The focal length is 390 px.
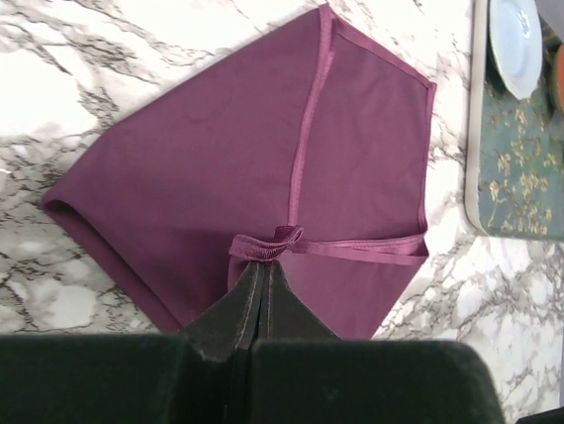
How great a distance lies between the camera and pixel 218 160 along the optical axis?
23.3 centimetres

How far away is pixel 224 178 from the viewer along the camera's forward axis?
0.774 feet

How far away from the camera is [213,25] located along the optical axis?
23.4 cm

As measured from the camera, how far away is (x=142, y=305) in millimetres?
204

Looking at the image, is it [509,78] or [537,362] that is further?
[537,362]

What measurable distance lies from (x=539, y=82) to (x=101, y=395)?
0.69m

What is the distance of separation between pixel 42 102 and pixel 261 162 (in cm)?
12.4

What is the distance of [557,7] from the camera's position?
1.713ft

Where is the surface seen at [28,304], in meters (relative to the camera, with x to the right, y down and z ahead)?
(-0.117, 0.042, 0.175)

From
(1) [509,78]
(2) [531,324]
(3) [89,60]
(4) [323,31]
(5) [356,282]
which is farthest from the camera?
(2) [531,324]

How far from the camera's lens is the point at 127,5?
20.2 cm

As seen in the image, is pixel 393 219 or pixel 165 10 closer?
pixel 165 10

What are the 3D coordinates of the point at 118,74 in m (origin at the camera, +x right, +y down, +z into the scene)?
(-0.084, -0.070, 0.199)

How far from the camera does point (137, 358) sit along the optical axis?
1.26 inches

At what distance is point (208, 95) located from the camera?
22.7 cm

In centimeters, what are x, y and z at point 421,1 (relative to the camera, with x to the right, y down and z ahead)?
(13.5, -20.5, 37.7)

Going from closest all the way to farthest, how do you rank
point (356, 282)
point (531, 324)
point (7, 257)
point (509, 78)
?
point (7, 257) → point (356, 282) → point (509, 78) → point (531, 324)

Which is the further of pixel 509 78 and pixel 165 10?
pixel 509 78

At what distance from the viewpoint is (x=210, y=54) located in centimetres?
23.2

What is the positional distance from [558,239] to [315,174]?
1.883ft

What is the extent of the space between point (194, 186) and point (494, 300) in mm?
448

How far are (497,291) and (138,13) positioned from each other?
0.51 metres
